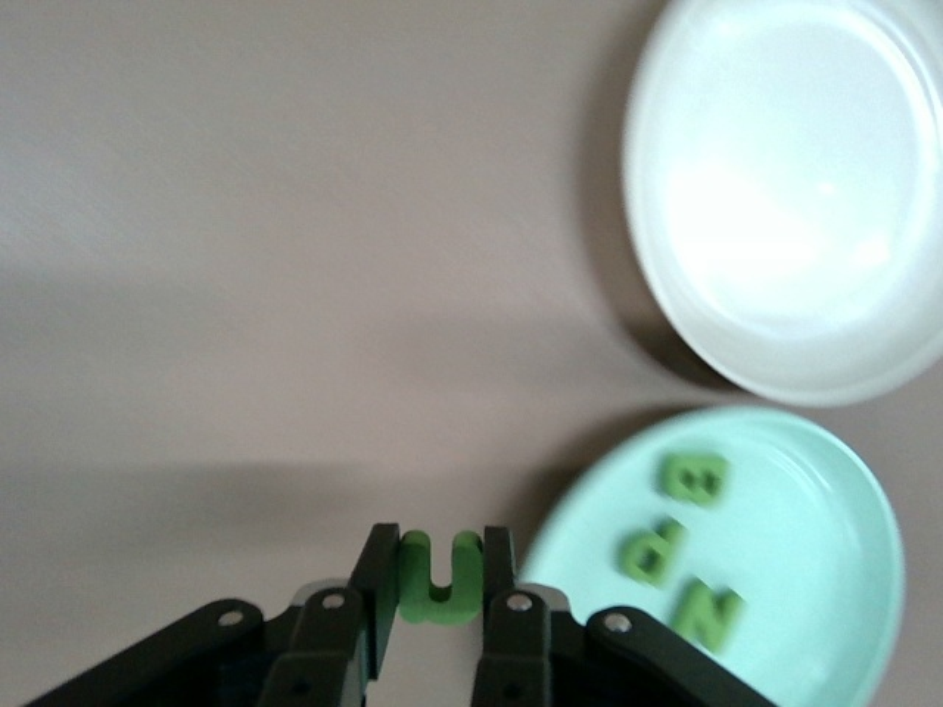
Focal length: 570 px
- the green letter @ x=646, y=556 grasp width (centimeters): 2.3
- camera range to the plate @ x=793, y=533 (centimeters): 28.7
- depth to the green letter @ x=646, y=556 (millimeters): 269
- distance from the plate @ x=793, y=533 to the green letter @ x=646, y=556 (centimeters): 8.3
